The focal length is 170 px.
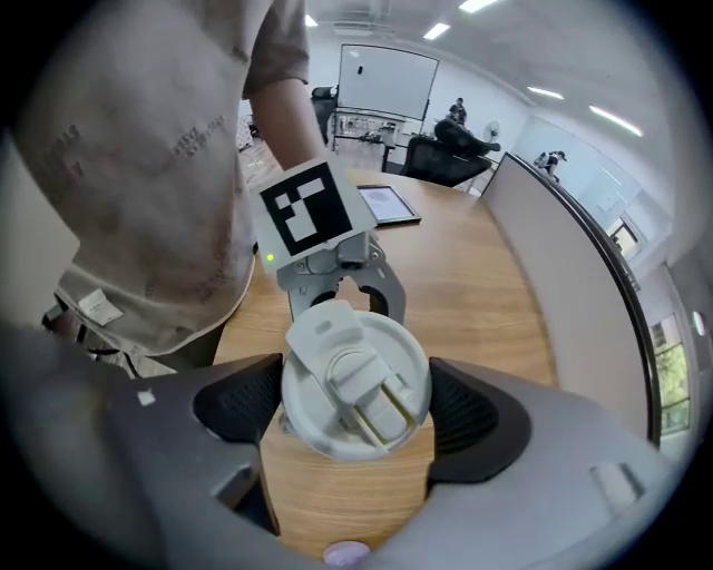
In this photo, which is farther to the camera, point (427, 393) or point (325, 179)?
point (325, 179)

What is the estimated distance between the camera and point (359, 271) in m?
0.157

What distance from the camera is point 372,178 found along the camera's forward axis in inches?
23.48

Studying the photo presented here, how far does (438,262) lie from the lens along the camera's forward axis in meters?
0.399

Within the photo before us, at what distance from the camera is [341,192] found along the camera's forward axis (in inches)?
4.30

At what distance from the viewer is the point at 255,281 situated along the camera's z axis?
0.324 metres

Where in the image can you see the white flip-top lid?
[358, 383]

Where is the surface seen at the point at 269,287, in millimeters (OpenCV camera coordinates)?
(-176, 18, 320)

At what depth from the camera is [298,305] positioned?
155mm

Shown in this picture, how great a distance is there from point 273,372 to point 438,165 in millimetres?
1112

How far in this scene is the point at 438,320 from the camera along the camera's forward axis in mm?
316

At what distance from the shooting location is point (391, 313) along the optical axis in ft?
0.547

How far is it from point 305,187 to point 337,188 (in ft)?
0.070

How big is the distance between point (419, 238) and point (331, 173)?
38.7 centimetres

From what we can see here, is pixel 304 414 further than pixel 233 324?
No

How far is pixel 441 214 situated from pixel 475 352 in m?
0.443

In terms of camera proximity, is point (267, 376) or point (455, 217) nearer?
point (267, 376)

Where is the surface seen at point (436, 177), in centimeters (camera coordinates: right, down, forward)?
(49.8, -62.7, 88.6)
